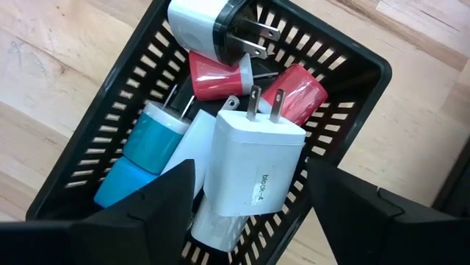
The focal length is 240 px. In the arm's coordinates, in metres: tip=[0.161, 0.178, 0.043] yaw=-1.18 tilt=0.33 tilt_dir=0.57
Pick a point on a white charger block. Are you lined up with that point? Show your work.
White charger block: pixel (257, 146)
Going straight down, the gripper lands at: (257, 171)
Gap right in the image ≈ 0.000 m
Gap up in the image ≈ 0.012 m
Image right, in the arm's axes = (cos(yaw), sin(yaw)) = (cos(-1.18), sin(-1.18)) = (0.381, -0.925)
Image up, in the arm's axes = (-sin(yaw), cos(yaw)) = (0.925, 0.381)
Move = gap right × image right + gap up × image up = 0.000 × (0.381, -0.925) + 0.012 × (0.925, 0.381) = (0.011, 0.005) m
Target = tip + move = (0.161, 0.178) + (0.011, 0.005) = (0.172, 0.183) m
Distance to move = √(0.011² + 0.005²) = 0.012 m
Lined up (within 0.02 m)? 0.012 < 0.02, so yes
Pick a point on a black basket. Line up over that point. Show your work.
Black basket: pixel (351, 71)
Going straight down, the gripper lands at: (257, 171)
Gap right in the image ≈ 0.048 m
Gap up in the image ≈ 0.048 m
Image right, in the arm's axes = (cos(yaw), sin(yaw)) = (cos(-1.18), sin(-1.18)) = (0.381, -0.925)
Image up, in the arm's axes = (-sin(yaw), cos(yaw)) = (0.925, 0.381)
Move = gap right × image right + gap up × image up = 0.048 × (0.381, -0.925) + 0.048 × (0.925, 0.381) = (0.063, -0.026) m
Target = tip + move = (0.161, 0.178) + (0.063, -0.026) = (0.224, 0.152) m
Distance to move = √(0.063² + (-0.026)²) = 0.068 m
Already lined up (within 0.02 m)? 0.068 ≥ 0.02, so no
